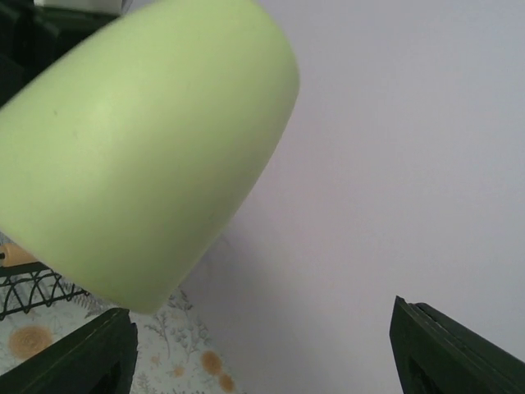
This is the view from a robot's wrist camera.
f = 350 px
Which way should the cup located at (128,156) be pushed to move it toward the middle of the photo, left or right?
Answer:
right
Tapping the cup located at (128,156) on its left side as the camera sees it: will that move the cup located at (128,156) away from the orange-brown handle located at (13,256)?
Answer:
yes
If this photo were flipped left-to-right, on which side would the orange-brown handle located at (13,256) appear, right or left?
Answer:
right
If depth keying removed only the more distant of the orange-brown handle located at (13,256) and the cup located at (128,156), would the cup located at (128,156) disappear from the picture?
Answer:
no
